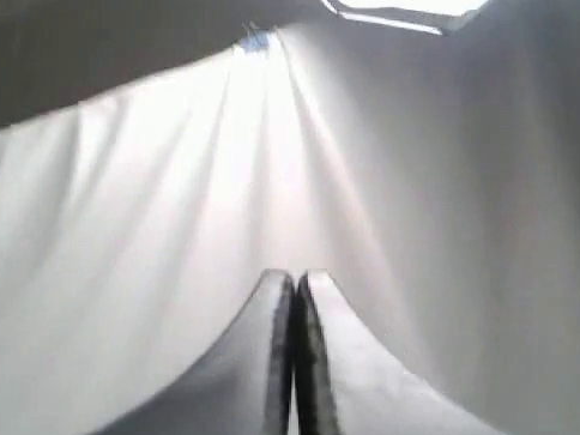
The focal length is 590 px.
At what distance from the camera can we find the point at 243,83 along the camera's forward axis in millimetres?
1147

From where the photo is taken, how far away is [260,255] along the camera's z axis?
99.1cm

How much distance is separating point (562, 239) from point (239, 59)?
678 mm

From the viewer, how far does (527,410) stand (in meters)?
0.825

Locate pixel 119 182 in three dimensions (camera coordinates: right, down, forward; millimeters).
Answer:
(-338, -69, 1167)

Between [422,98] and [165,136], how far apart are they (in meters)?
0.504

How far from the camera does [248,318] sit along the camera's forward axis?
3.68 inches

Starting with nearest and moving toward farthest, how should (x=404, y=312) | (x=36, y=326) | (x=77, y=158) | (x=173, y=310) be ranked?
1. (x=404, y=312)
2. (x=173, y=310)
3. (x=36, y=326)
4. (x=77, y=158)

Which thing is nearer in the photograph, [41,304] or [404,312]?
[404,312]

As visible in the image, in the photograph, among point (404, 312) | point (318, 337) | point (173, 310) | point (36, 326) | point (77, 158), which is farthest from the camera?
point (77, 158)

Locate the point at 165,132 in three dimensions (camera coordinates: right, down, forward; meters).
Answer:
(-0.250, -0.171, 1.179)

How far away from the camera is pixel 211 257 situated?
101.5 cm

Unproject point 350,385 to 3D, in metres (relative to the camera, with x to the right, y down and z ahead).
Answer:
(0.007, 0.020, 0.074)

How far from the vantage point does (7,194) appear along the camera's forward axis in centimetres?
122.7

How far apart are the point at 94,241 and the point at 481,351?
70.7 cm

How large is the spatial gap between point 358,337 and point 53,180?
1.229 meters

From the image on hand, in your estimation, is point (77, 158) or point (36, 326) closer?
point (36, 326)

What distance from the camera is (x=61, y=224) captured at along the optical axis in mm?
1158

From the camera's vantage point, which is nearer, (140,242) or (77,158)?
(140,242)

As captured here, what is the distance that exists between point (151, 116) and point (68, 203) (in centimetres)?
23.7

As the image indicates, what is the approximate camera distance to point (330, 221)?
0.977 m

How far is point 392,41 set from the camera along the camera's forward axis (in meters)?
1.099

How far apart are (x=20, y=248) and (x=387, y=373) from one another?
1.205 meters
